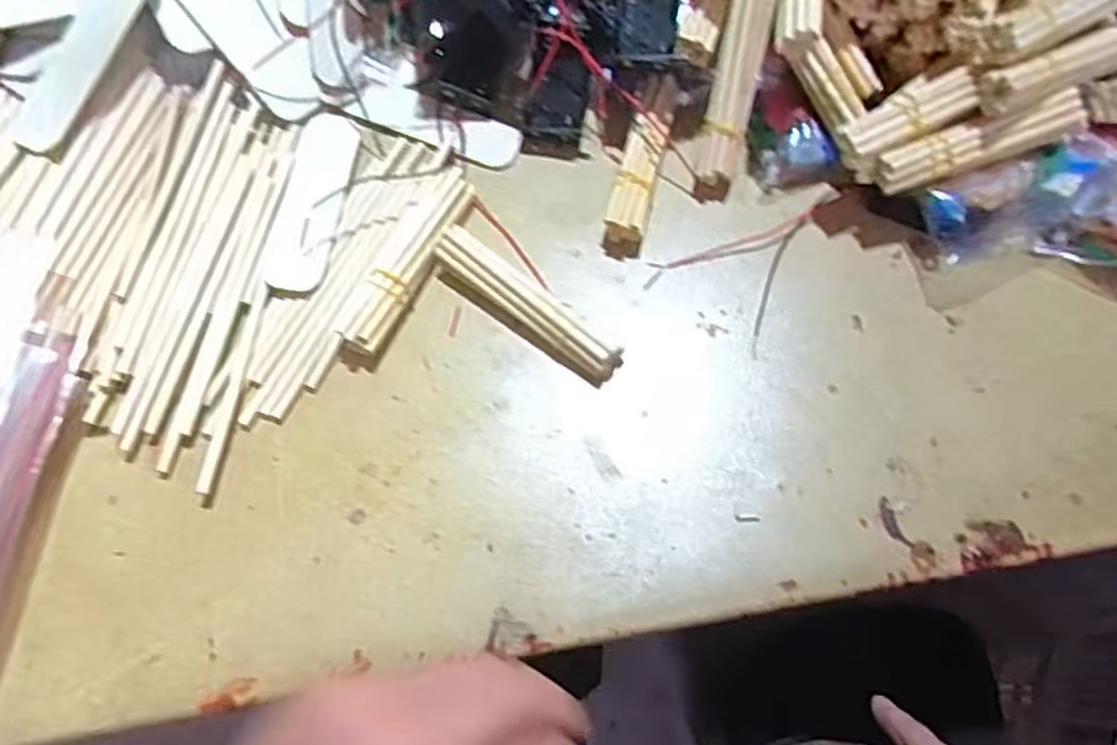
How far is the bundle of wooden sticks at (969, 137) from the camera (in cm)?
36.4
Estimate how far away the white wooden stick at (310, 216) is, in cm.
37.9
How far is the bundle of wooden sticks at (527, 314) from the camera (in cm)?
35.8
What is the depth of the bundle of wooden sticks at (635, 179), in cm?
39.1
